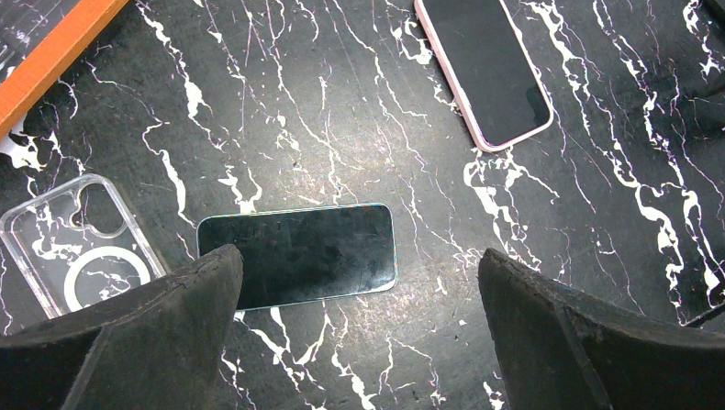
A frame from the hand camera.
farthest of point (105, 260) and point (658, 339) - Point (105, 260).
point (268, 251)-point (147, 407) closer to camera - Point (147, 407).
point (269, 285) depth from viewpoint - 0.293 m.
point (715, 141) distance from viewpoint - 0.381 m.
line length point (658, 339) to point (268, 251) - 0.259 m.
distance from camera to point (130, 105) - 0.295 m.
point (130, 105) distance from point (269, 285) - 0.170 m.
